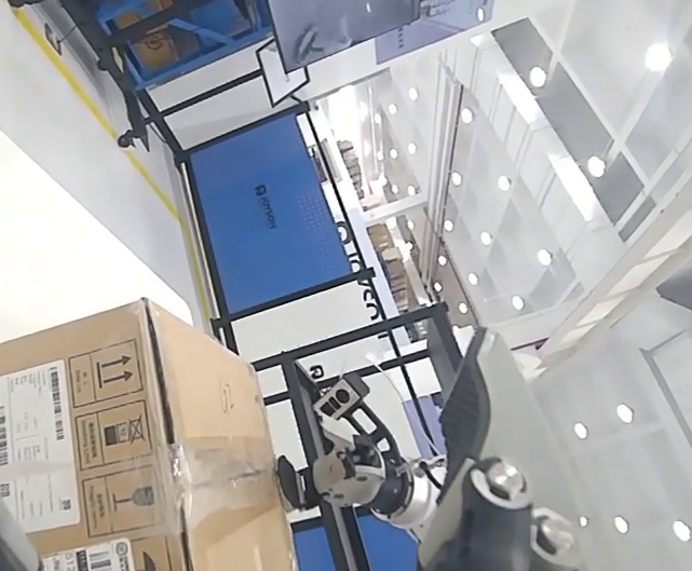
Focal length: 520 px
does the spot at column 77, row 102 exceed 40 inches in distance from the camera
yes
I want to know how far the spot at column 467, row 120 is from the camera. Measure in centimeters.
566.1 centimeters
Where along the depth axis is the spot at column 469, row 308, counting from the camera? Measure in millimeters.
6264 millimeters
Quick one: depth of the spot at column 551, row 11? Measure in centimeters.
455.4 centimeters
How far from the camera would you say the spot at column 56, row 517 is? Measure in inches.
9.8 inches
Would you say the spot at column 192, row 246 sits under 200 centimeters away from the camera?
no
